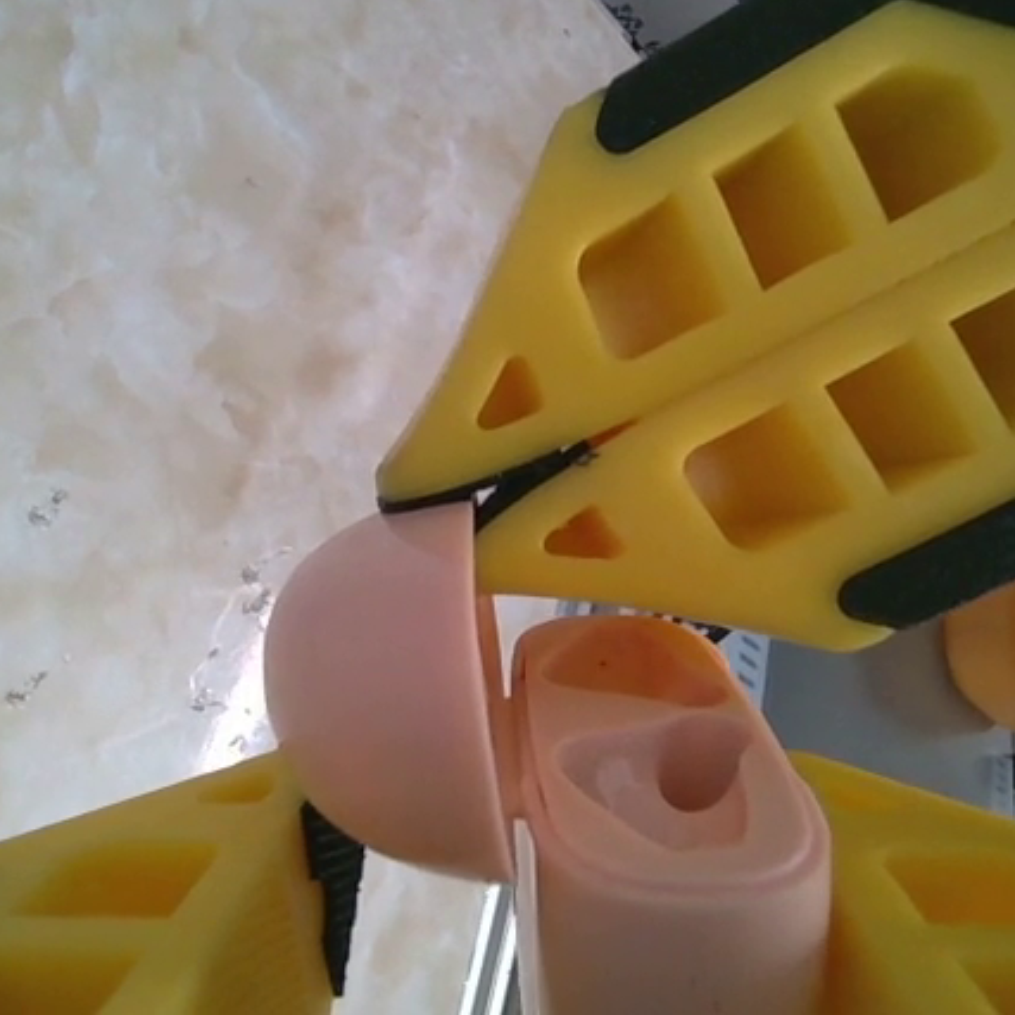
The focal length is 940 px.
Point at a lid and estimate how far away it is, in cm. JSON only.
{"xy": [379, 683], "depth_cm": 6.4}
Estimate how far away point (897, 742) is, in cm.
63.6
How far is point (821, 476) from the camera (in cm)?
7.7
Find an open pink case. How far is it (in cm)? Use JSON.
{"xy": [664, 814], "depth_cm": 6.8}
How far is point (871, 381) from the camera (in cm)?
7.9
